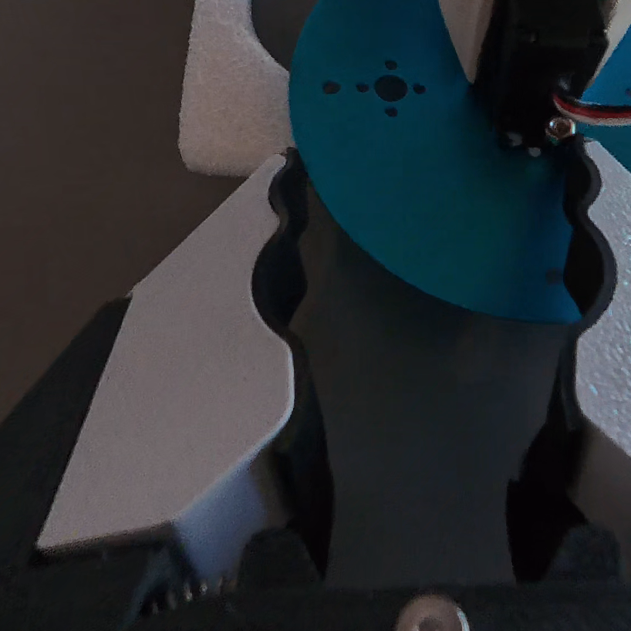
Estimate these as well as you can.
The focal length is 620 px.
Operator: Find the real distance, not the image one, between the point at <479, 143> and the point at <346, 194>. No need to be exact.
Robot: About 4 centimetres.
Operator: Give me the range from the camera to the point at <85, 413>. No need to be exact.
Robot: About 8 centimetres.
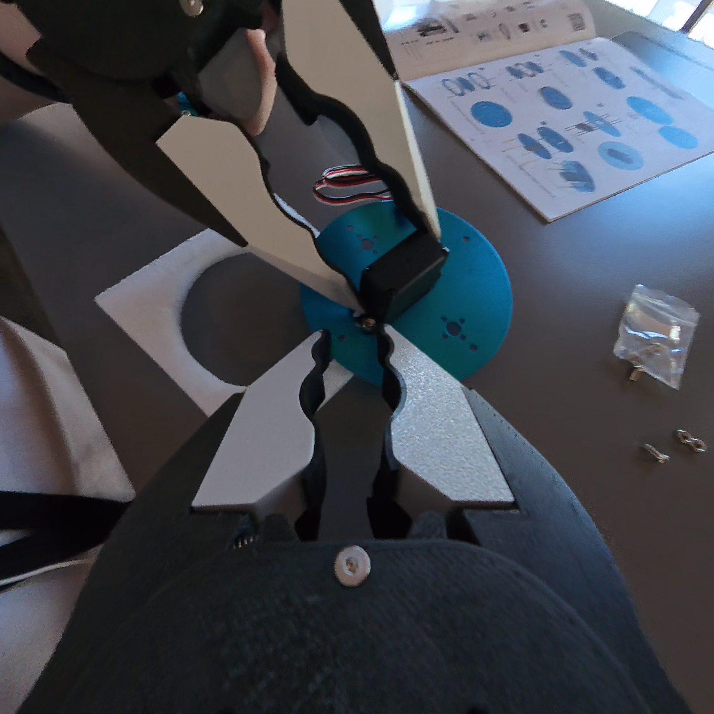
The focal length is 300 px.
Operator: Find the real distance, not the image one, between the servo at <409, 278> and the screw at <367, 321>. No need to be exact.
Robot: About 3 centimetres.
Operator: Give me the range from the camera to the servo at <409, 278>. No need to be exact.
Robot: About 14 centimetres.
